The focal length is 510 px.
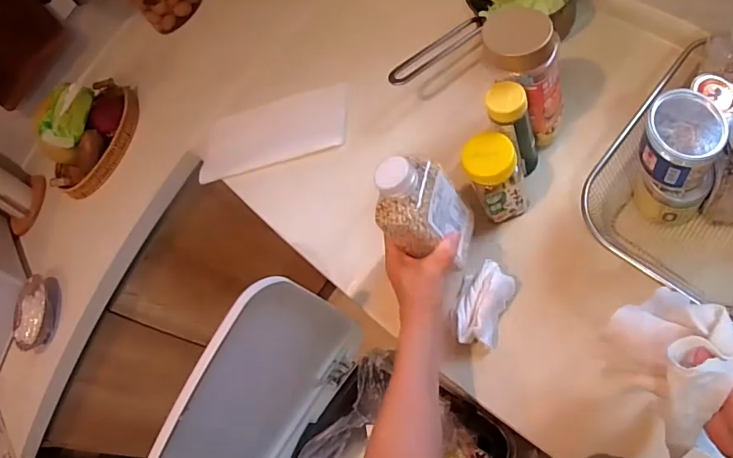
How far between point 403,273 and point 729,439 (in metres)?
0.36

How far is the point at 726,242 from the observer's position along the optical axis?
51.2cm

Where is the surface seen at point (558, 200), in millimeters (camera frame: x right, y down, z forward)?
(238, -36, 596)

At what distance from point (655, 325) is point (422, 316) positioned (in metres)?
0.23

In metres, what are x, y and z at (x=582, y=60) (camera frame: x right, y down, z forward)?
(0.310, -0.257, 0.675)

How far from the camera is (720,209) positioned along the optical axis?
464mm

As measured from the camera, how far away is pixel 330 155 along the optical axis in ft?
2.50

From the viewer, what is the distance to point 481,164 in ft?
1.74

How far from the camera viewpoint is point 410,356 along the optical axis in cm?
49.6

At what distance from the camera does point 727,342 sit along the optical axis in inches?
12.34

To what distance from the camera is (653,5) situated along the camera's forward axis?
23.83 inches

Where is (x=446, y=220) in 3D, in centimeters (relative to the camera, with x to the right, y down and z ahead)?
(8.5, -0.9, 53.2)

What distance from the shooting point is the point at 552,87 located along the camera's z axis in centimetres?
55.6

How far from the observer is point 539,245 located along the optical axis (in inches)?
23.09

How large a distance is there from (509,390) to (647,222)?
0.866 ft
